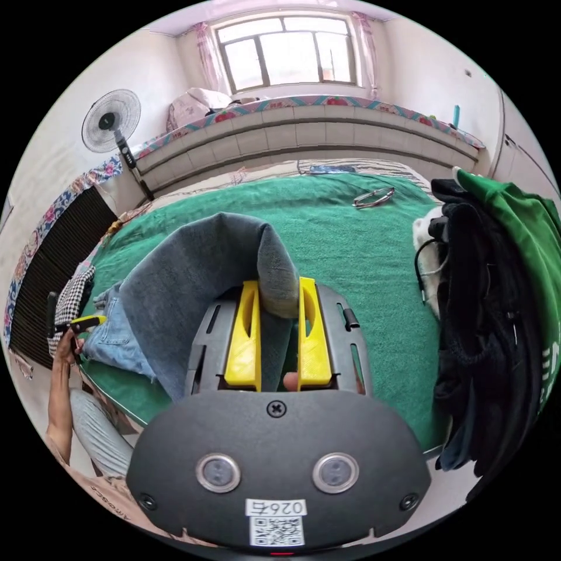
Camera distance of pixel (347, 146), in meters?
1.066 m.
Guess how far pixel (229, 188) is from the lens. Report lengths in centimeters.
Maybe 59.8 cm.
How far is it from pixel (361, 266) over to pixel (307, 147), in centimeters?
Best guess: 138.7 cm.
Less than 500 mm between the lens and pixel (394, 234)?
yes
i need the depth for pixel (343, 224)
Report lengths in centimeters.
Maybe 40.4 cm.
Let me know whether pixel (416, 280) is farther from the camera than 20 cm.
yes
